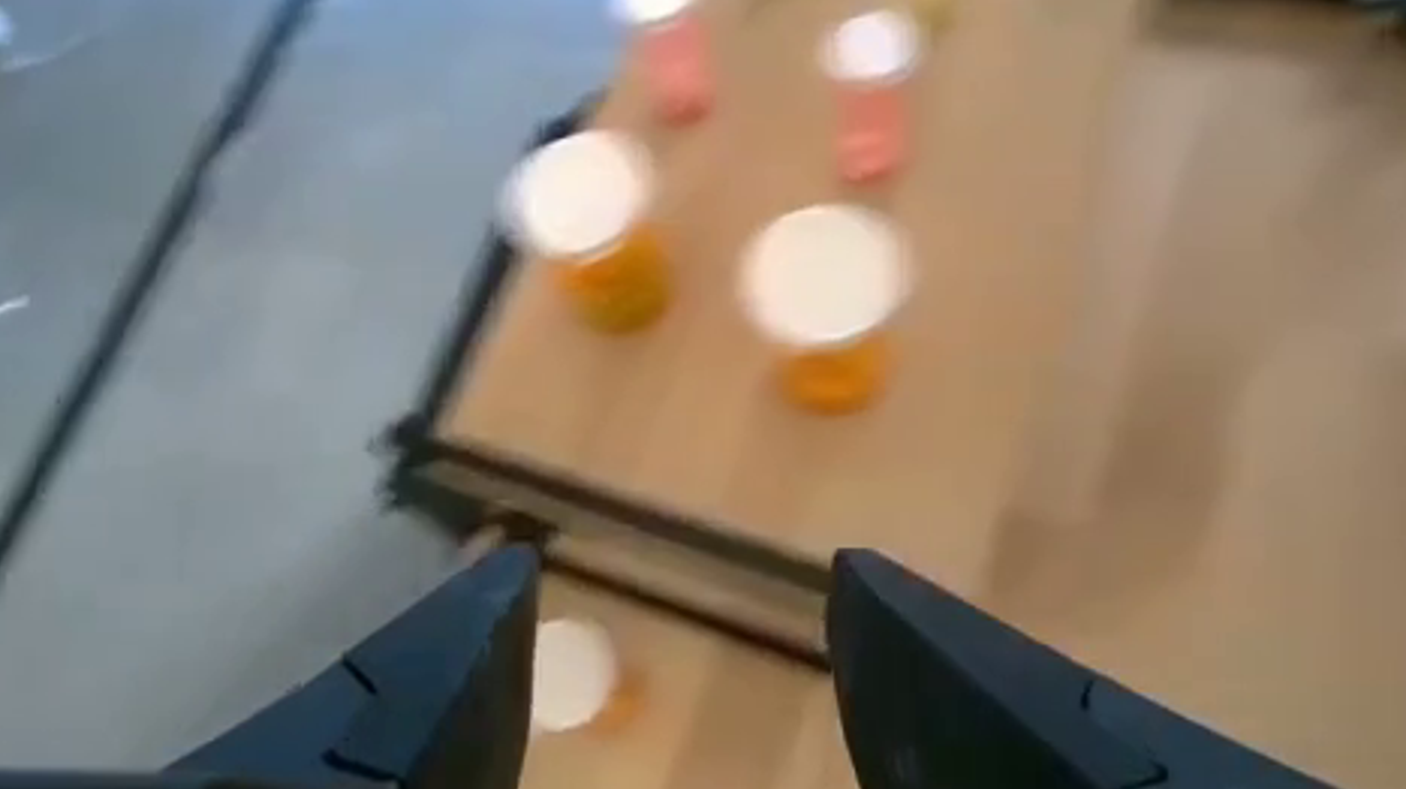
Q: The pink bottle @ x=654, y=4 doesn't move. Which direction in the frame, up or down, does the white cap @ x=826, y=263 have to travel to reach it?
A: up
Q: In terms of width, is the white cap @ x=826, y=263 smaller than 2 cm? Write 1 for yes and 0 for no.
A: 0
